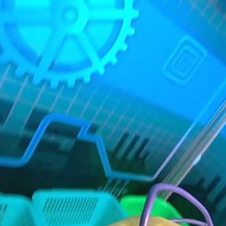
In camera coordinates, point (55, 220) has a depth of 69.8 cm.
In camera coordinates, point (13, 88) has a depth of 53.4 cm.
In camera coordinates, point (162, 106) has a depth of 75.2 cm.
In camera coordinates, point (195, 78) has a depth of 75.4 cm.
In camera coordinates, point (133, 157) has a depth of 81.6 cm.
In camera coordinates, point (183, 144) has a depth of 90.3 cm.
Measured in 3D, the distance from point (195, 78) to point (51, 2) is 44.1 cm.
